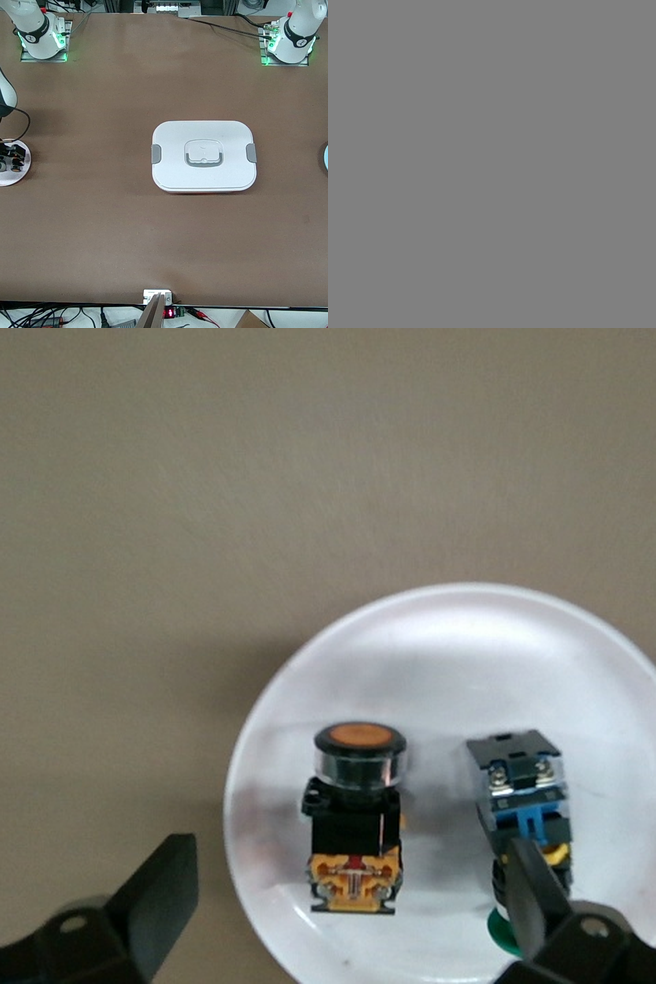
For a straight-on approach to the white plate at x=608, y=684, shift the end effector 3.8 inches right and 1.7 inches up.
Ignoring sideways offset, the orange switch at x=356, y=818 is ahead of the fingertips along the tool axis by 0.9 inches.
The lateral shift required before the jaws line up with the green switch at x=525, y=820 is 2.3 inches right.
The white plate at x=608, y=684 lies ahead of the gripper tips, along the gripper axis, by 1.9 inches.
